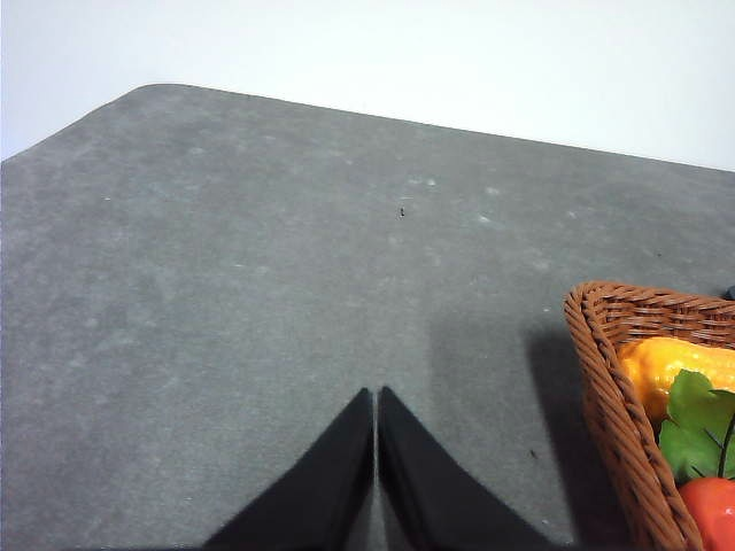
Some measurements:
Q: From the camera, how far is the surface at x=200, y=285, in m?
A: Roughly 0.348 metres
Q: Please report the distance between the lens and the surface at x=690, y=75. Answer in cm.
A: Roughly 68.0 centimetres
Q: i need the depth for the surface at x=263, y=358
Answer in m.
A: Roughly 0.301 metres
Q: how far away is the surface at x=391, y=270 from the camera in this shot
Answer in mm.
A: Roughly 400 millimetres
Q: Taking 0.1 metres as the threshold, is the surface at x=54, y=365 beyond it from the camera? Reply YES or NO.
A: YES
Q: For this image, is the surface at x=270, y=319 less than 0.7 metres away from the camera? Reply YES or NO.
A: YES
